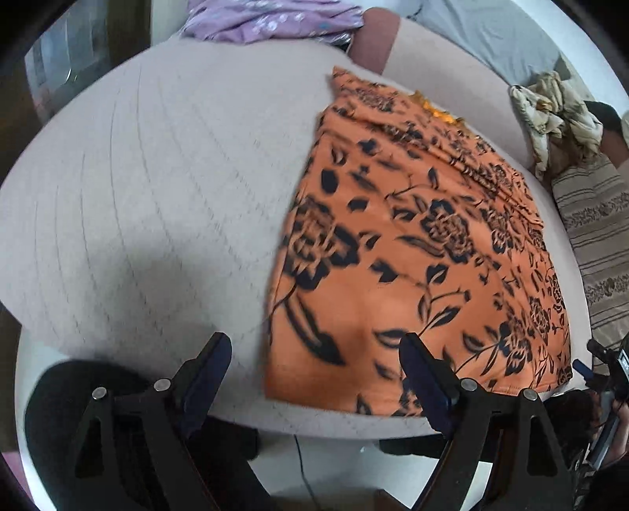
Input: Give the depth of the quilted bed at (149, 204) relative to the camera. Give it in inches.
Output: roughly 5.7 inches
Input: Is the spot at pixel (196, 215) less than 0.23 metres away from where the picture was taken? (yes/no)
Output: yes
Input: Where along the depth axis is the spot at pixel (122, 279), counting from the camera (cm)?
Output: roughly 11.6 centimetres
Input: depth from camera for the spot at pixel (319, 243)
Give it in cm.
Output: roughly 15.4 centimetres
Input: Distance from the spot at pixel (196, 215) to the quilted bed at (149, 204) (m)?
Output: roughly 0.042 metres
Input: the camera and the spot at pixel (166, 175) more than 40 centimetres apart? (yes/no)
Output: no
